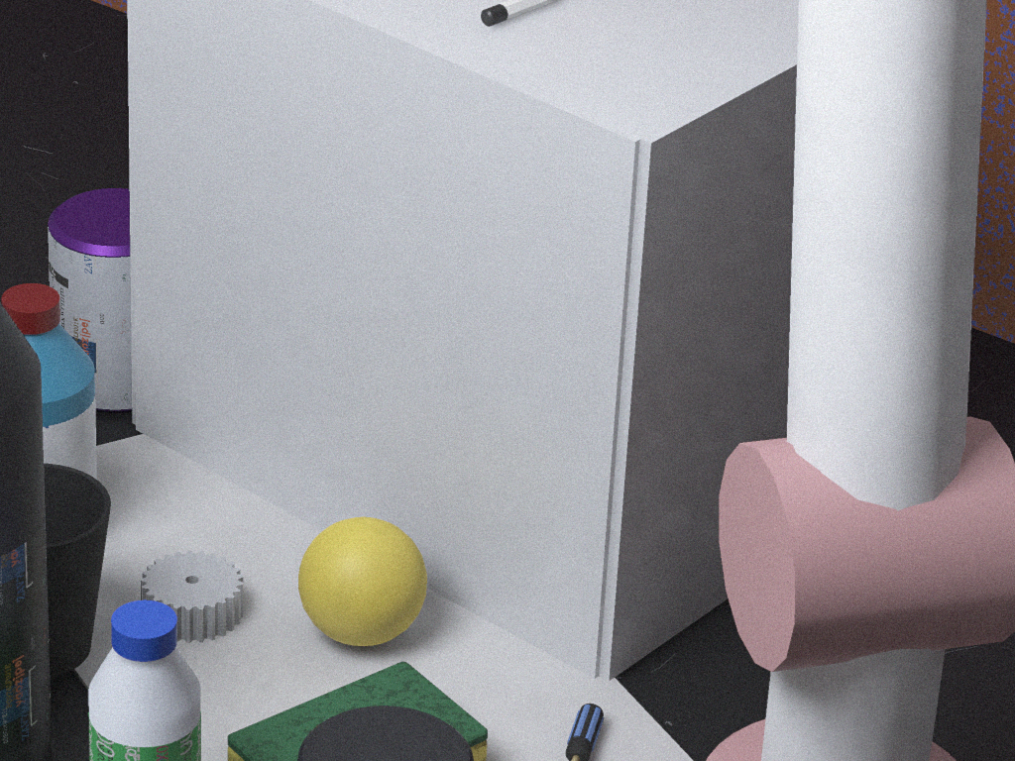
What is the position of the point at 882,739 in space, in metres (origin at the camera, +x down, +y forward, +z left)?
(0.165, 1.607, -0.173)

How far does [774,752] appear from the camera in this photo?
163.9cm

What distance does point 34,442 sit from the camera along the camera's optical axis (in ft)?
5.23

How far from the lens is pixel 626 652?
179.9 cm

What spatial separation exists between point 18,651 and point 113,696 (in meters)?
0.06

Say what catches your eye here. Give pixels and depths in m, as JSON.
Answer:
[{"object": "screwdriver", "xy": [584, 732], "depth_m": 1.738}, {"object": "ball", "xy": [362, 581], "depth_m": 1.770}]

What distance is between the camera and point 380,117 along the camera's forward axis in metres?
1.74

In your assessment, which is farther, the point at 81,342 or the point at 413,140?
the point at 81,342

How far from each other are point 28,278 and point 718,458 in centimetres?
52.0

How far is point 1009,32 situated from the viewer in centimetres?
207.4

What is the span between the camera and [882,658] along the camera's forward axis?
5.188ft

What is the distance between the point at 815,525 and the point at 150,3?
50.4cm

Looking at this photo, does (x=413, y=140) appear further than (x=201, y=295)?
No

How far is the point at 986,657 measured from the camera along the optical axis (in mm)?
1833

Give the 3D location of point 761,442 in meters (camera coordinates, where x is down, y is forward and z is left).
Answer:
(0.028, 1.582, -0.115)

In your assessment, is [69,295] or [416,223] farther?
[69,295]

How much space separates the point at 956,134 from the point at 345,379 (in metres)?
0.45

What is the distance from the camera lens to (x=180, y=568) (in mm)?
1826
